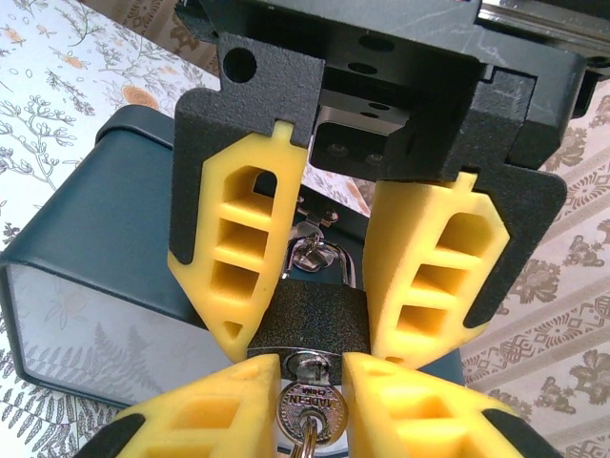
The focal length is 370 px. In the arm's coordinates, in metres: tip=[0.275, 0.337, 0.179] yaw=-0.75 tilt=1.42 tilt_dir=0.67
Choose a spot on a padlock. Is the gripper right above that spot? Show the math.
Padlock: pixel (320, 319)
Going straight down, the gripper lands at: (312, 370)
Gap right in the image ≈ -0.003 m
Gap up in the image ≈ 0.009 m
Image right, in the arm's axes = (cos(yaw), sin(yaw)) = (cos(-0.75), sin(-0.75)) = (0.732, -0.682)
Image up, in the arm's axes = (-sin(yaw), cos(yaw)) = (0.682, 0.732)
Move = gap right · image right + gap up · image up = -0.003 · (0.732, -0.682) + 0.009 · (0.682, 0.732) = (0.004, 0.009) m
Goal = tip + move = (0.275, 0.337) + (0.004, 0.009) = (0.279, 0.346) m
Distance to move = √(0.004² + 0.009²) = 0.010 m
Lined up (within 0.02 m)? 0.010 < 0.02, so yes
